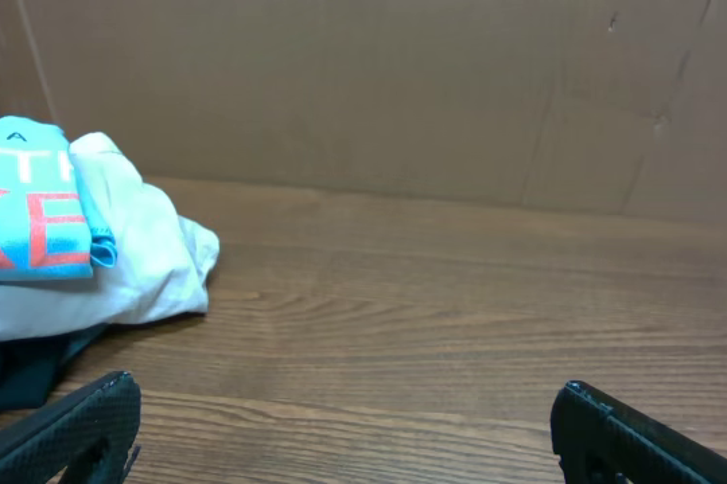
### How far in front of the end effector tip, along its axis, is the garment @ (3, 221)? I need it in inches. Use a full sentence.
Only counting the approach direction, the garment @ (3, 221) is forward of the fingertip plane by 5.9 inches.

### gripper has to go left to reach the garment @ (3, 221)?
yep

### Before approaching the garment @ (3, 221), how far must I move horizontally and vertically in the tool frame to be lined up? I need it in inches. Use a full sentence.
The in-plane displacement from the gripper axis to the garment @ (3, 221) amounts to 7.6 inches to the left and 0.9 inches down.

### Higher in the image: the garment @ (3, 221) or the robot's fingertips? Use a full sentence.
The garment @ (3, 221) is higher in the image.

